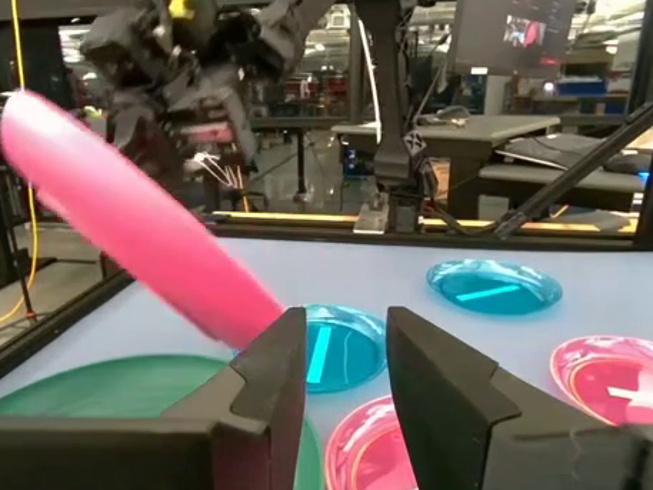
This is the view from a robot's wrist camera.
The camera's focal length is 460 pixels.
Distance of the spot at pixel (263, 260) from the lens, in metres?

It's about 0.681 m away.

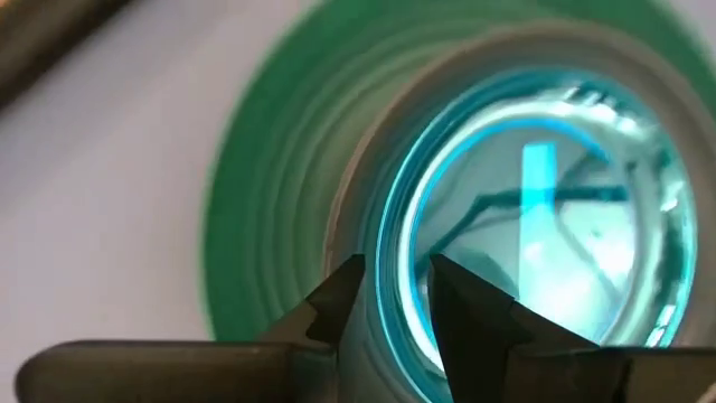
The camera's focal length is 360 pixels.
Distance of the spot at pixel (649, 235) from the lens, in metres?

It's about 0.167 m away.

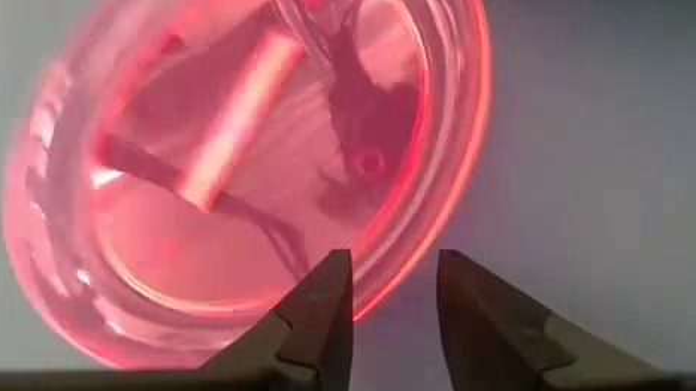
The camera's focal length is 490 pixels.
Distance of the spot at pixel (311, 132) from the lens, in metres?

It's about 0.147 m away.

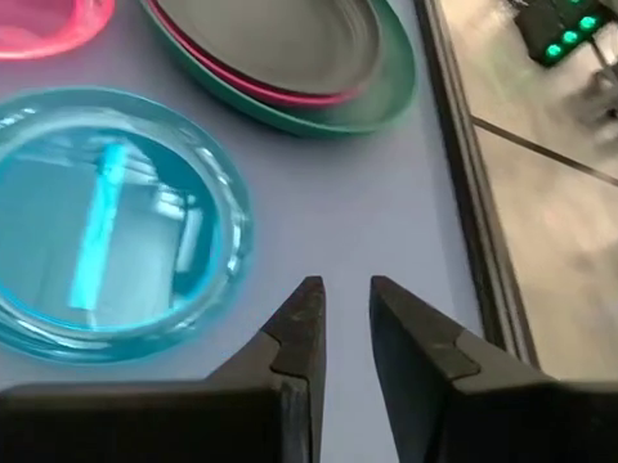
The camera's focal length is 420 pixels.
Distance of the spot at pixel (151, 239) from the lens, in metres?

It's about 0.235 m away.

